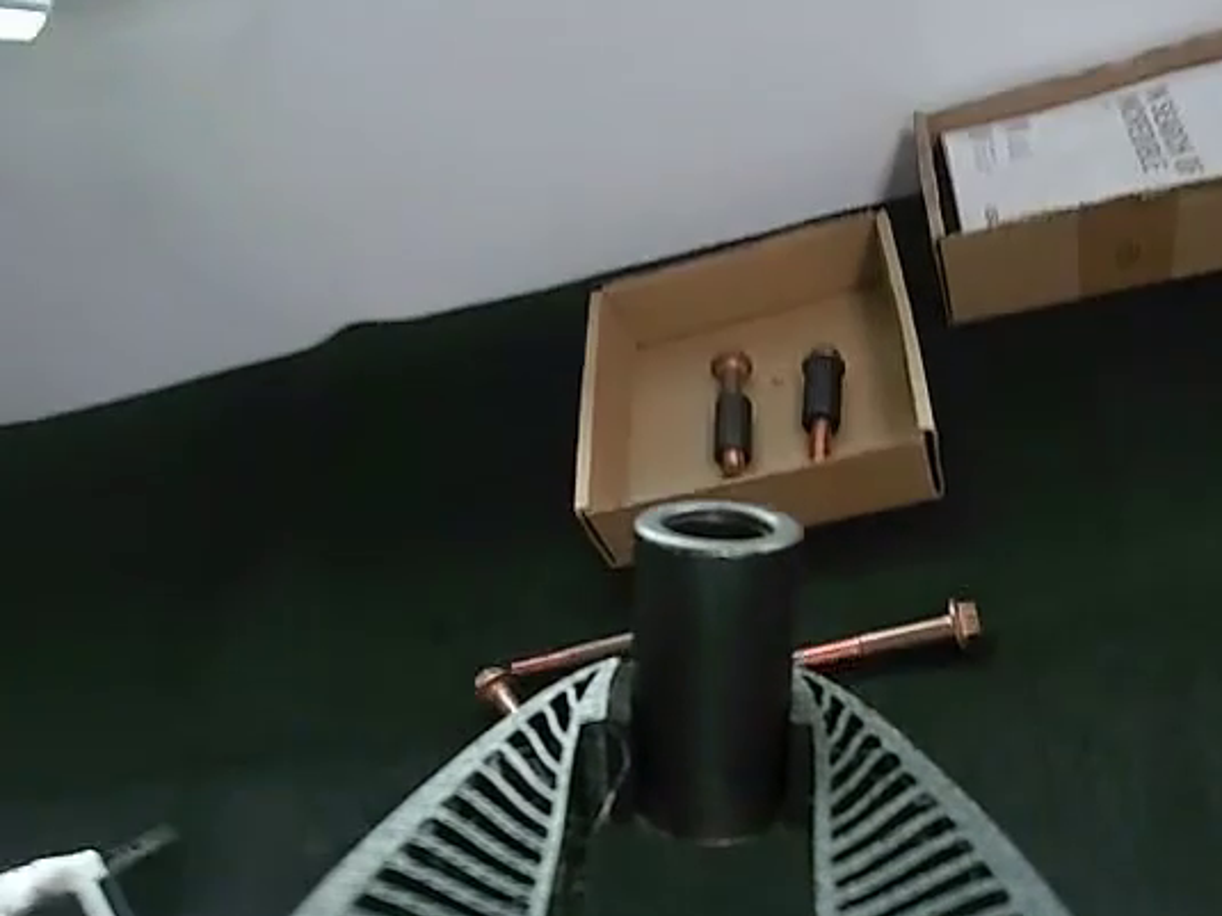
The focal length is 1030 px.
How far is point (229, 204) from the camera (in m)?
0.58
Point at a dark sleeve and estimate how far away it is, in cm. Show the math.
Location: (716, 668)
Edge pixels: (697, 840), (721, 501)
Size in the image = sqrt((721 - 697)^2 + (840 - 501)^2) = 340 px
Actual size: about 4.2 cm
Distance from the camera = focal length * actual size / size in the image = 1030 * 4.2 / 340 = 12.7 cm
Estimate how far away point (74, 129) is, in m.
0.55
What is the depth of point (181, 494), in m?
0.60
